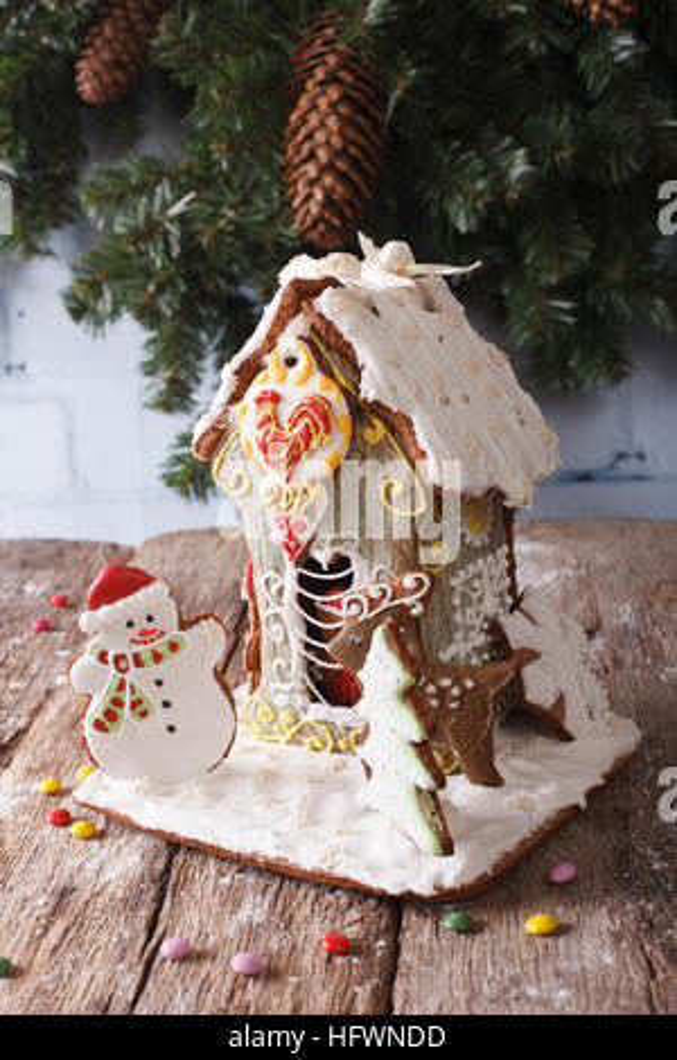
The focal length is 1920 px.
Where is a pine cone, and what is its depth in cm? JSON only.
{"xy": [330, 136], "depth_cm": 108.6}
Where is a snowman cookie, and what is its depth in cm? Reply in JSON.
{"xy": [152, 682], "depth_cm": 89.5}
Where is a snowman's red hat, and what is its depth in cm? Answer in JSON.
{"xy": [118, 594], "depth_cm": 89.3}
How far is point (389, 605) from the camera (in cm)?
85.0
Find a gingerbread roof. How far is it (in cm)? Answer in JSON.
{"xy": [407, 368], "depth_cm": 88.7}
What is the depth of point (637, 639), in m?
1.095
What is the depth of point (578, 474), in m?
1.422
